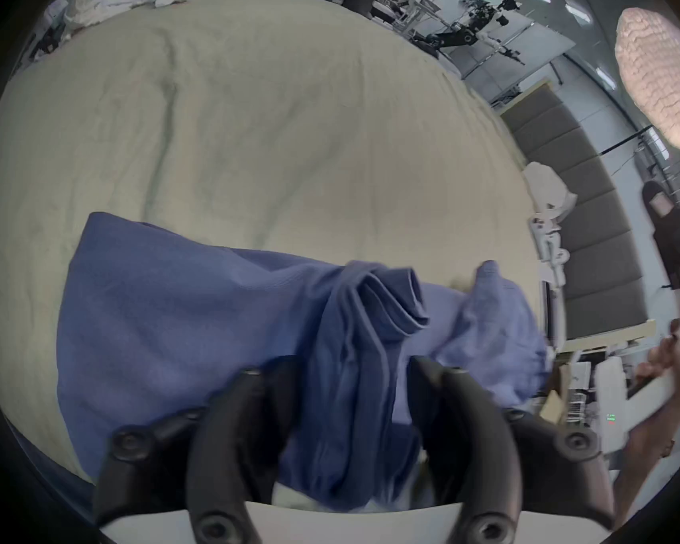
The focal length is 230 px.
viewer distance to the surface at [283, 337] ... 10.9 cm
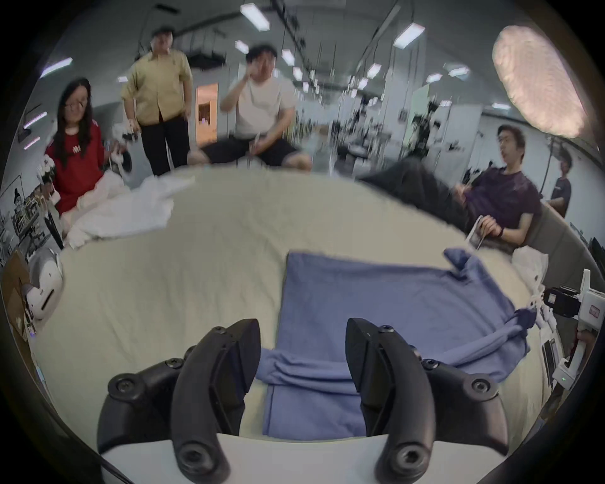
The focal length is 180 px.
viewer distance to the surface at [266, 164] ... 111.8 cm
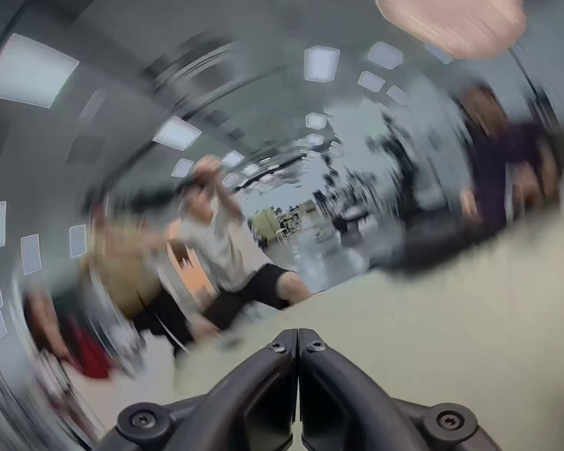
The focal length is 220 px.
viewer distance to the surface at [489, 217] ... 53.7 cm
